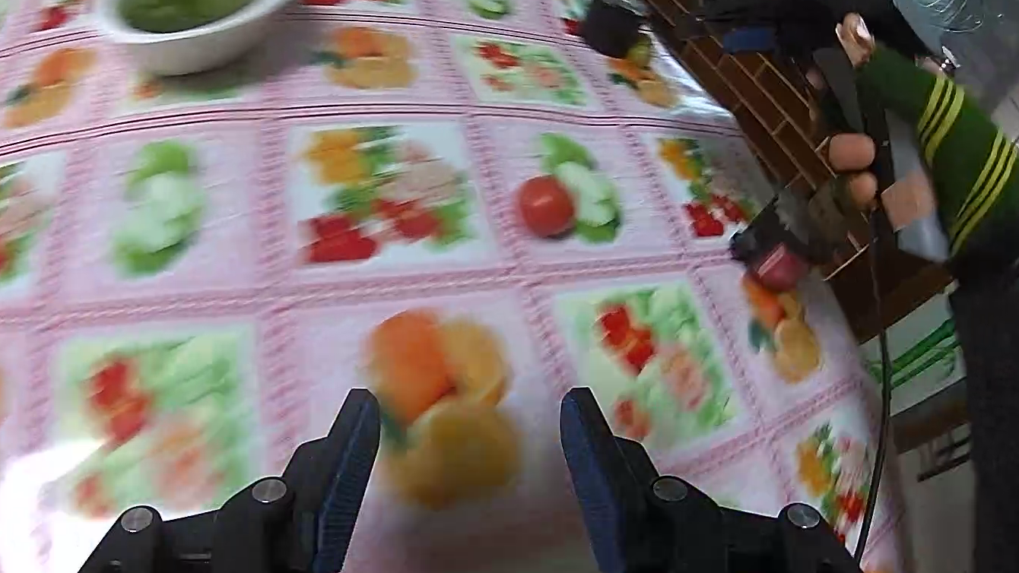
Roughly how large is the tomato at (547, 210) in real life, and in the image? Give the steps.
Physical size ≈ 3.3 cm
Edges: (536, 176), (555, 235)
Size in the image = √((555 − 536)² + (235 − 176)²) = 62 px
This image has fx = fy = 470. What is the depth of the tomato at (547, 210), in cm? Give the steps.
Depth = focal length × physical size ÷ size in the image = 470 × 3.3 ÷ 62 = 25.0 cm
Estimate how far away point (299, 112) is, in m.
0.255
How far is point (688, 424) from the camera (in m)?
0.219
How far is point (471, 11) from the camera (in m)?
0.370
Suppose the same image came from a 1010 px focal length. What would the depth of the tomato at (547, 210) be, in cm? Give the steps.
Depth = focal length × physical size ÷ size in the image = 1010 × 3.3 ÷ 62 = 53.8 cm
